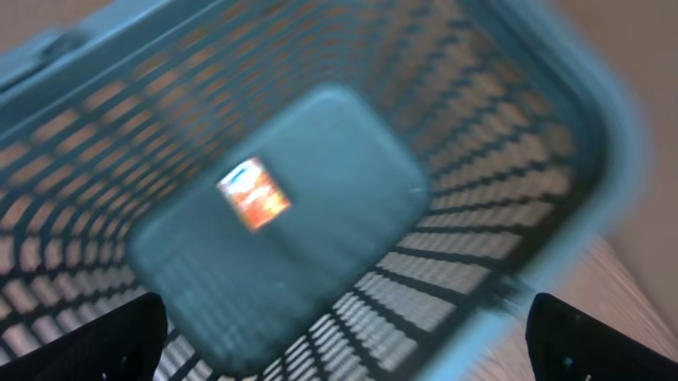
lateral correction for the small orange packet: left
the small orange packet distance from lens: 43.2 centimetres
